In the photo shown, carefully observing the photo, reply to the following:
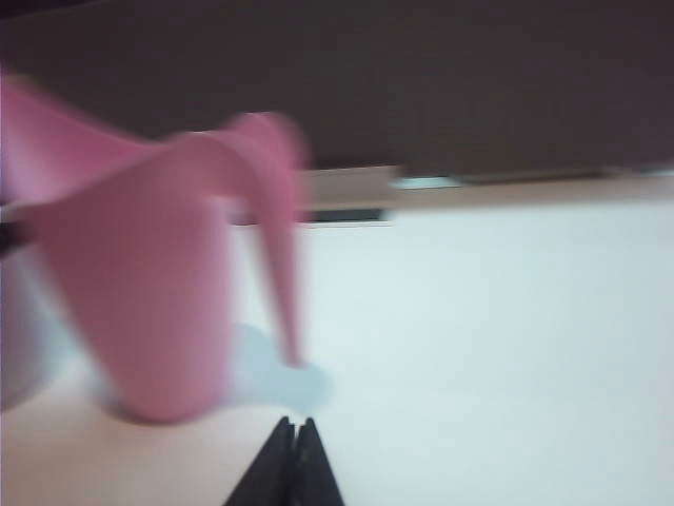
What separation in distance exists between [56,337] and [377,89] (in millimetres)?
531

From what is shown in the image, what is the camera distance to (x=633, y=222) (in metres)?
0.547

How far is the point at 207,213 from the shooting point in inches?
11.00

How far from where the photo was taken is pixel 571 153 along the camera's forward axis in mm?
709

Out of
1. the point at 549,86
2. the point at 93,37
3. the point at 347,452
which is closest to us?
the point at 347,452

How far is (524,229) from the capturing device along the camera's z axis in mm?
567

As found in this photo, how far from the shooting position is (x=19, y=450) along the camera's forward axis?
1.114 feet

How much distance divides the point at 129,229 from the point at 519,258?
389mm

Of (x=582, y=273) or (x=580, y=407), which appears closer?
(x=580, y=407)

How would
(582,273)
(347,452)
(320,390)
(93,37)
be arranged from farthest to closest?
(93,37)
(582,273)
(320,390)
(347,452)

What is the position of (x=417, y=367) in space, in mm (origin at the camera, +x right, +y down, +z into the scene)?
(57, 89, 368)

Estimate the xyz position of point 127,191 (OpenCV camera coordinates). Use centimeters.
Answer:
(-11.1, -3.1, 24.7)

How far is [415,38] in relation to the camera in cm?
67.8

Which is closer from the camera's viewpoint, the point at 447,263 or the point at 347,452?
the point at 347,452

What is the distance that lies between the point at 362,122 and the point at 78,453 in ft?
1.904

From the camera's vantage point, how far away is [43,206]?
0.245m

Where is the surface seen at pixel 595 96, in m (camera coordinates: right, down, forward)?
(0.349, -0.214, 0.666)

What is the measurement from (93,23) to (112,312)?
2.233ft

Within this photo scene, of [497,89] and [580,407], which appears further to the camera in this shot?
[497,89]

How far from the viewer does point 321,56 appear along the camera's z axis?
71.6 cm

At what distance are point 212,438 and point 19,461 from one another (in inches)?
5.34

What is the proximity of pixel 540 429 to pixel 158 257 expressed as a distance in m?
0.253

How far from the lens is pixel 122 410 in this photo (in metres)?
0.365
